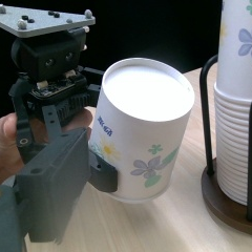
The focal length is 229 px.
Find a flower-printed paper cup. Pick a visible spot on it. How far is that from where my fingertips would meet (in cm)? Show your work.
Where the fingertips would meet: pixel (170, 139), depth ~ 11.2 cm
Flower-printed paper cup: pixel (141, 126), depth ~ 11.7 cm
Ahead = object depth - fingertip depth = 11.7 - 11.2 = 0.5 cm
Right of the fingertips ~ -1.5 cm
Down from the fingertips ~ -0.6 cm
Total distance = sqrt(ahead**2 + right**2 + down**2) = sqrt(0.5**2 + (-1.5)**2 + (-0.6)**2) = 1.7 cm
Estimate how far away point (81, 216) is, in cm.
23.6
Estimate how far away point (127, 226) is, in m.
0.216
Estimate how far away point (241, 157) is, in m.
0.176
